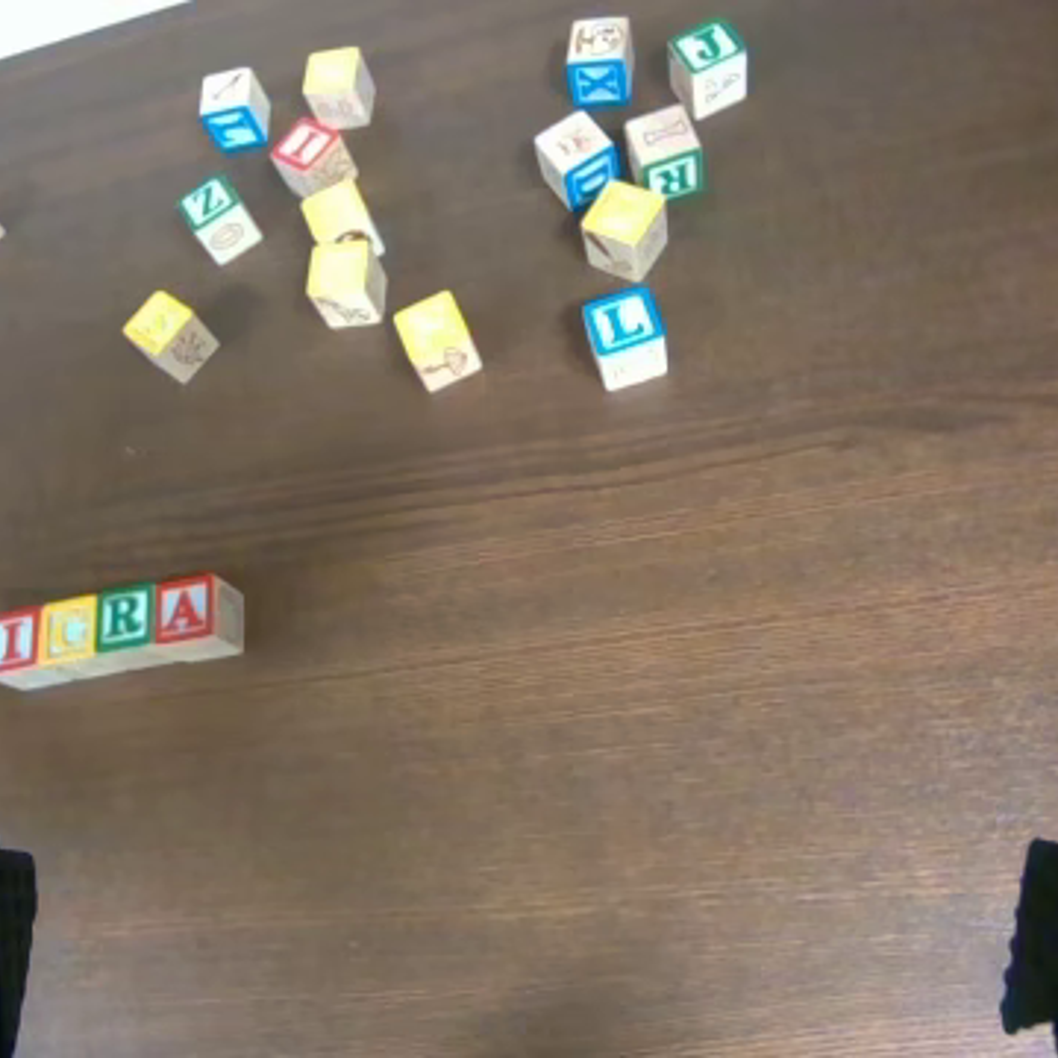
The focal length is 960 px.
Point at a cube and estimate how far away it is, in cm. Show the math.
Location: (580, 166)
Edges: (547, 184), (604, 134)
Apparent size = √((604 − 547)² + (184 − 134)²) = 76 px
Physical size ≈ 3.7 cm
Depth = focal length × physical size ÷ apparent size = 960 × 3.7 ÷ 76 = 46.7 cm
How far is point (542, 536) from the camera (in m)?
0.435
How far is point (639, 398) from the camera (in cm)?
45.2
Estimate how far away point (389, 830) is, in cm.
40.0
